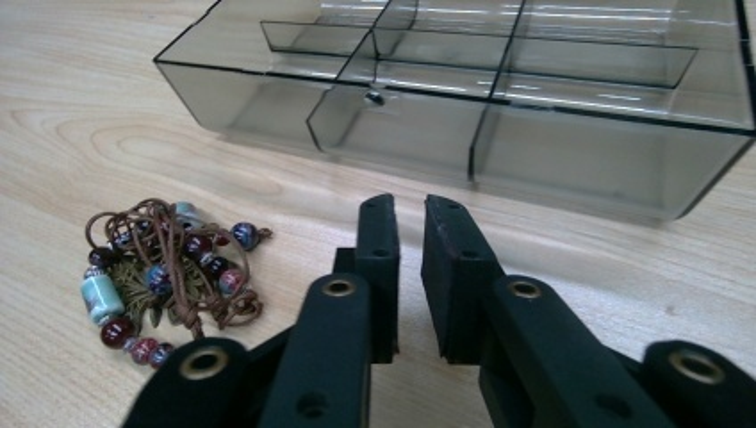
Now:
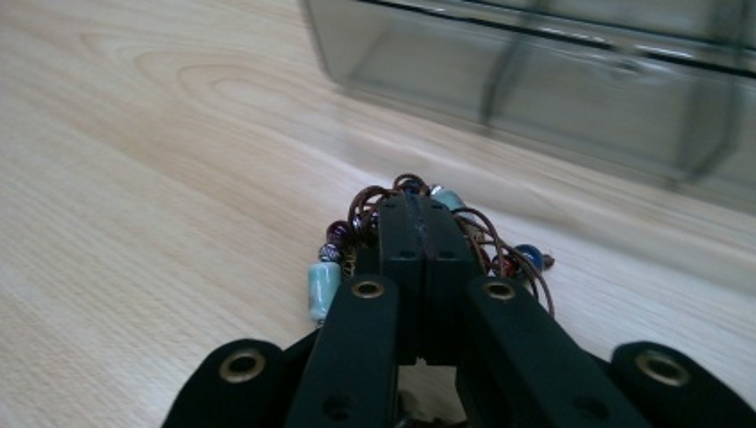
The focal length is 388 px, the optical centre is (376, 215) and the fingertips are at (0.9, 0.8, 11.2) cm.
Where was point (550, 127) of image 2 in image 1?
[372, 149]
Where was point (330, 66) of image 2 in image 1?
[205, 119]
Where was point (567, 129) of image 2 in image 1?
[383, 149]
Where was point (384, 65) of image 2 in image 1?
[259, 113]
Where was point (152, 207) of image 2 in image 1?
[54, 250]
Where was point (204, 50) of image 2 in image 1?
[115, 115]
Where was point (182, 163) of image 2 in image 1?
[85, 210]
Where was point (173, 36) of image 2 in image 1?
[91, 105]
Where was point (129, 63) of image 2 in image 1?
[50, 131]
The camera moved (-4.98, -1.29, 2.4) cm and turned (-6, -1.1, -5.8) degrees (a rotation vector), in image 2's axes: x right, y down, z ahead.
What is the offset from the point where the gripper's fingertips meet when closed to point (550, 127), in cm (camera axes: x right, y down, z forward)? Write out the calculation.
Same point in image 1: (372, 149)
Lens distortion: small
Without the rotation = (372, 149) rotated by (6, 1.1, 5.8) degrees = (388, 107)
Shift in x = 388 - 550 = -162 px
Pixels from centre = 388 - 376 = 12 px
Depth = (focal length × move right - pixels from centre × move ahead) / shift = (388 × (-4.98) - 12 × 2.4) / (-162) = (-1932.24 - 28.8) / (-162) = -1961.04 / (-162) = 12.1 cm
Right of the camera = (x - centre x) × depth / focal length = (550 - 376) × 12.1 / 388 = 5.4 cm
Down from the camera = (y - centre y) × depth / focal length = (127 - 215) × 12.1 / 388 = -2.7 cm
From the fingertips = (right, down, depth) - fingertips = (5.4, -2.7, 12.1) - (0.9, 0.8, 11.2) = (4.5, -3.5, 0.9) cm
Would closing now pinch that exact spot? no
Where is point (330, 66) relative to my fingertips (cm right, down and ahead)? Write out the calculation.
Same point in image 1: (205, 119)
Lens distortion: small
Without the rotation = (205, 119) rotated by (6, 1.1, 5.8) degrees = (221, 58)
Shift in x = 221 - 330 = -109 px
Pixels from centre = 221 - 376 = -155 px
Depth = (focal length × move right - pixels from centre × move ahead) / shift = (388 × (-4.98) - (-155) × 2.4) / (-109) = (-1932.24 - (-372)) / (-109) = -1560.24 / (-109) = 14.3 cm
Right of the camera = (x - centre x) × depth / focal length = (330 - 376) × 14.3 / 388 = -1.7 cm
Down from the camera = (y - centre y) × depth / focal length = (66 - 215) × 14.3 / 388 = -5.5 cm
From the fingertips = (right, down, depth) - fingertips = (-1.7, -5.5, 14.3) - (0.9, 0.8, 11.2) = (-2.6, -6.3, 3.1) cm
Would closing now pinch that exact spot? no
